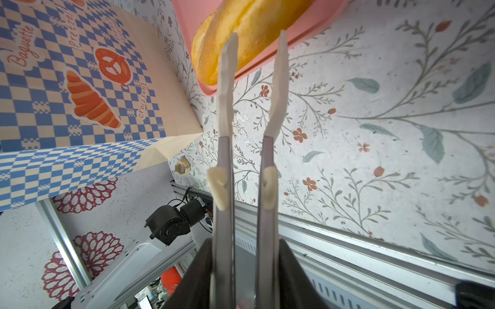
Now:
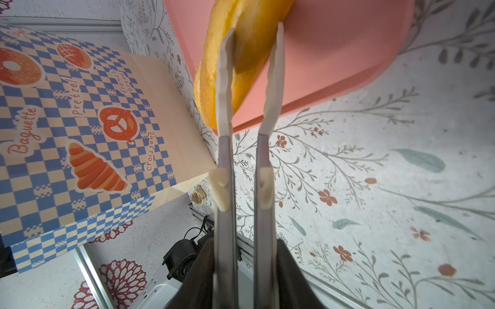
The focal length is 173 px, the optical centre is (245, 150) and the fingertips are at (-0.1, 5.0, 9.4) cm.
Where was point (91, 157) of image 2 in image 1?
[88, 89]
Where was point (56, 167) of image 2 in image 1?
[54, 89]
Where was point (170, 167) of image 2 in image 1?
[160, 120]
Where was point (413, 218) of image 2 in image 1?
[359, 135]
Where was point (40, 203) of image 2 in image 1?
[38, 118]
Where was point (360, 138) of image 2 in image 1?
[325, 75]
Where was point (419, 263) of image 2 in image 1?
[362, 172]
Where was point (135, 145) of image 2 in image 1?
[129, 90]
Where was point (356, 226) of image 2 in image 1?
[320, 155]
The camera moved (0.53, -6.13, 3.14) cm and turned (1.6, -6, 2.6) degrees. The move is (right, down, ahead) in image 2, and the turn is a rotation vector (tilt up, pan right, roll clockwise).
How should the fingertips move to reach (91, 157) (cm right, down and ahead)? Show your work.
Same point in image 1: (88, 89)
Lens distortion: small, but non-square pixels can throw off triangulation
Estimated depth ≈ 22.3 cm
Right of the camera = (x - centre x) · depth / focal length = (91 - 245) · 22.3 / 173 = -19.9 cm
Down from the camera = (y - centre y) · depth / focal length = (157 - 150) · 22.3 / 173 = 0.9 cm
Offset = (right, down, depth) - fingertips = (-19.9, 0.9, 22.3) - (-0.1, 5.0, 9.4) = (-19.8, -4.1, 12.9) cm
Would the fingertips close on that exact spot? no
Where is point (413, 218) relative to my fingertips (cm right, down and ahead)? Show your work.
Same point in image 1: (359, 135)
Lens distortion: small
Without the rotation = (359, 135) rotated by (-1.6, 6, -2.6) degrees = (386, 133)
Disparity in y = 133 - 218 = -85 px
Pixels from centre = 133 - 150 = -17 px
Depth = (focal length · move down - pixels from centre · move ahead) / disparity = (173 · (-6.13) - (-17) · 3.14) / (-85) = (-1060.49 - (-53.38)) / (-85) = -1007.11 / (-85) = 11.8 cm
Right of the camera ≈ 11.4 cm
Down from the camera ≈ 4.4 cm
Offset = (right, down, depth) - fingertips = (11.4, 4.4, 11.8) - (-0.1, 5.0, 9.4) = (11.5, -0.6, 2.4) cm
Would the fingertips close on that exact spot? no
